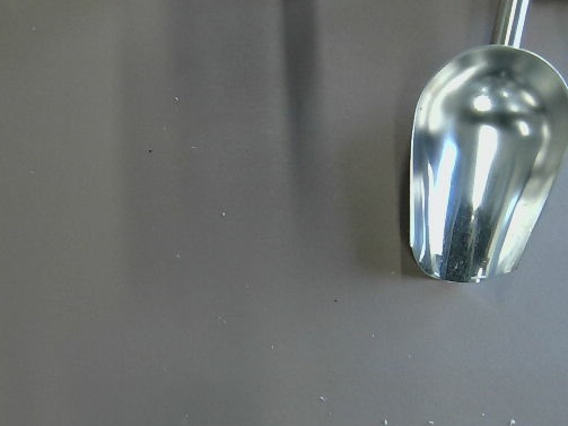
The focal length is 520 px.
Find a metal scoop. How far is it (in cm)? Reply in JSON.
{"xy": [494, 115], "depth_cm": 33.7}
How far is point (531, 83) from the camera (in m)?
0.326
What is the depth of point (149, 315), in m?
0.353
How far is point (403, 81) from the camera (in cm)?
37.1
